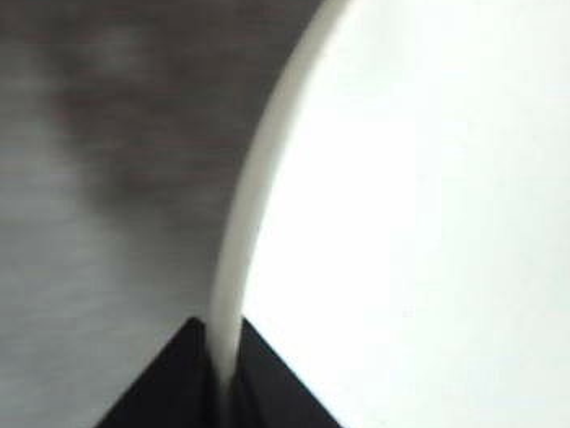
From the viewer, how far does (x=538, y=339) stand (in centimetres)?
20.3

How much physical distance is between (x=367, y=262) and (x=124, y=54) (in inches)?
3.14

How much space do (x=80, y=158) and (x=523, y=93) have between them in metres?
0.11

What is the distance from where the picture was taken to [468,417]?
0.637 feet

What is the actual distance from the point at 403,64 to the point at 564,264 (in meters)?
0.08

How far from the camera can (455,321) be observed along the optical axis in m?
0.18

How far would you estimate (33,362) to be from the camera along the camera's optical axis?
19.1 cm

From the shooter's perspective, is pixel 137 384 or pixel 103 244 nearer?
pixel 137 384

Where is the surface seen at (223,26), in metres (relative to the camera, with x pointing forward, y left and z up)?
(0.194, 0.016, 0.050)

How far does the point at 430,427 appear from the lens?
18.6cm

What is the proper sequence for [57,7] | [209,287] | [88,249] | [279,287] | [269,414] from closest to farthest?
1. [269,414]
2. [279,287]
3. [57,7]
4. [88,249]
5. [209,287]

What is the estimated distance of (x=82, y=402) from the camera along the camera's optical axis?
202 mm

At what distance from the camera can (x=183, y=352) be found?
0.11 m

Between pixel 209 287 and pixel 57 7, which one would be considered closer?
pixel 57 7

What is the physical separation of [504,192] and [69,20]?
11.1 cm

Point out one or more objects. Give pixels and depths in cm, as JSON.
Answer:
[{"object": "white plate", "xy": [469, 227], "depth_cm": 17.5}]

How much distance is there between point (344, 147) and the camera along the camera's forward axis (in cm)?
14.5

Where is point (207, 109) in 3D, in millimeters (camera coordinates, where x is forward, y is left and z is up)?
(199, 21, 28)
